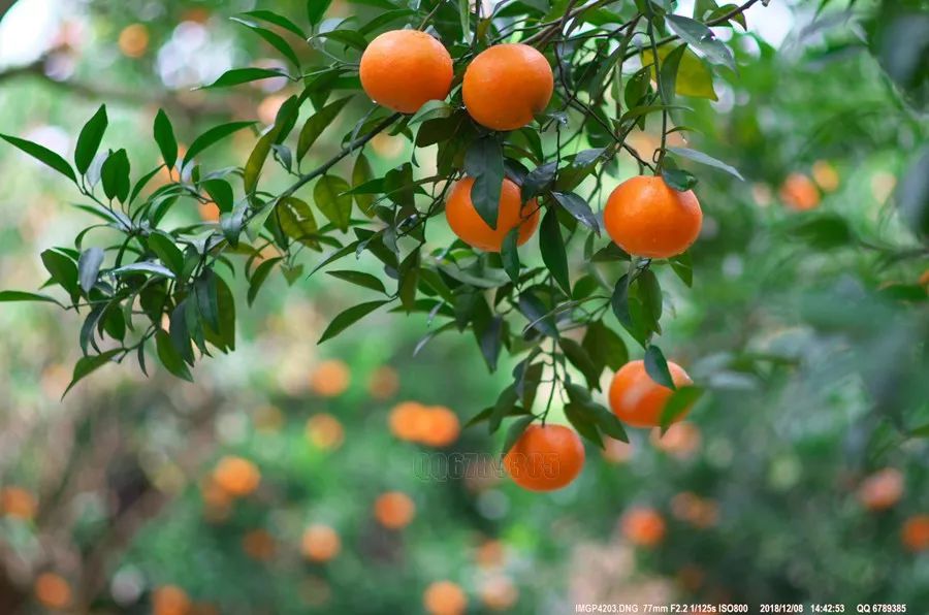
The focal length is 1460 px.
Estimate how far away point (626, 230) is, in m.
1.060
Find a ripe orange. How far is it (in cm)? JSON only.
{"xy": [652, 218], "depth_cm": 105.2}
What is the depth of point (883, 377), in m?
0.803
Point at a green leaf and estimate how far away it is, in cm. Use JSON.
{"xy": [485, 176], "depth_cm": 104.1}
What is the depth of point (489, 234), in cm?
109.7
